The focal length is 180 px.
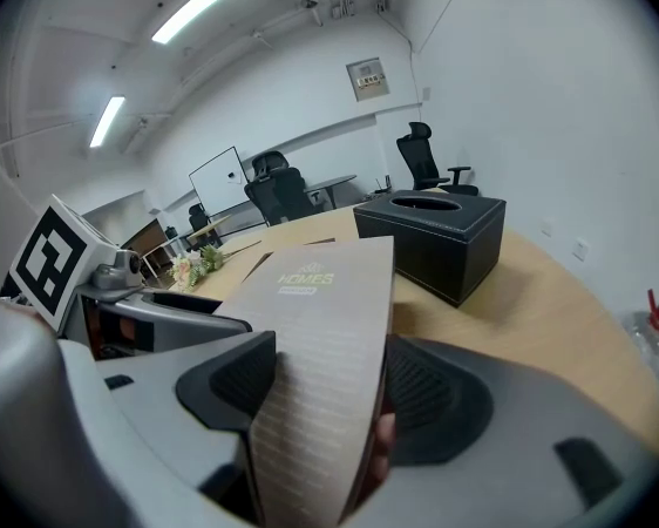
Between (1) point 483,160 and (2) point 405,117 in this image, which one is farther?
(2) point 405,117

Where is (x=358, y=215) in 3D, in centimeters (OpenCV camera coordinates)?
(5.0, -8.4, 29.5)

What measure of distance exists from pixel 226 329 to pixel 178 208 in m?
4.637

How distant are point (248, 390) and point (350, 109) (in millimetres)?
2740

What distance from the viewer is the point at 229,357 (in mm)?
65

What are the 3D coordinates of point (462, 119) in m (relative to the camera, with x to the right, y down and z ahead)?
(1.277, -1.344, 1.111)

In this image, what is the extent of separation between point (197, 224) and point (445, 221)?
12.113 ft

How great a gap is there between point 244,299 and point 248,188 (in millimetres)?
1427

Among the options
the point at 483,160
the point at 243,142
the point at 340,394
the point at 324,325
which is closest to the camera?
the point at 340,394

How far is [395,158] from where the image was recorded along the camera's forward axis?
6.989 feet

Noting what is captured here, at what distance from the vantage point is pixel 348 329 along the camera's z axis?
11.2 cm

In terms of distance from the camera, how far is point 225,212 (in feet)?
9.810

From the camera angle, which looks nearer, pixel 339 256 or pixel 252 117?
pixel 339 256

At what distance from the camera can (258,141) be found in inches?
87.04

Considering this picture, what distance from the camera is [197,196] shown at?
9.535 feet

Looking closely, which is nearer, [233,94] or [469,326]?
[469,326]

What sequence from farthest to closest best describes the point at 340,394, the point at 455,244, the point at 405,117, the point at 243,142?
1. the point at 243,142
2. the point at 405,117
3. the point at 455,244
4. the point at 340,394

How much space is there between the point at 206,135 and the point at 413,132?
3.156 metres

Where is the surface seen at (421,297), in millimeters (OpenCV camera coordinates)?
(120, 45, 216)

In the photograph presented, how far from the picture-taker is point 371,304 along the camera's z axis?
4.97 inches

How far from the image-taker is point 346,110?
1.845 m

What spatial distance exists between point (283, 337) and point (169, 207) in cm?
493.9

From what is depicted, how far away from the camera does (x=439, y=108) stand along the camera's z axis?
54.63 inches
